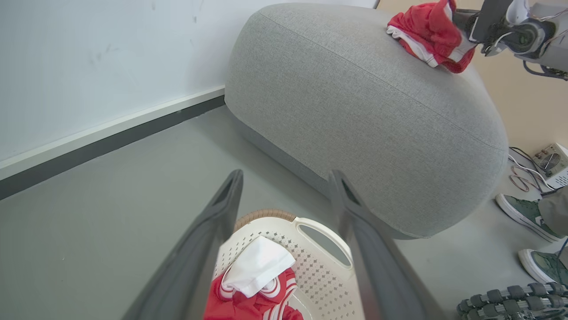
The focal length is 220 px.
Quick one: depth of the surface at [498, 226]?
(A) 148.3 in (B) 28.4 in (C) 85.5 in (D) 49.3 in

B

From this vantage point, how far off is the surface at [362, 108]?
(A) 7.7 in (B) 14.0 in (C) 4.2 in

B

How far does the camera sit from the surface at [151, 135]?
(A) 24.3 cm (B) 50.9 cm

B

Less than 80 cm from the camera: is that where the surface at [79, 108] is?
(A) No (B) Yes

B

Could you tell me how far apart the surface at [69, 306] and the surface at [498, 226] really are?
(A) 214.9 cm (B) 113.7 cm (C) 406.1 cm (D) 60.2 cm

B

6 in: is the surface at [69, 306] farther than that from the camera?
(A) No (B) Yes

B

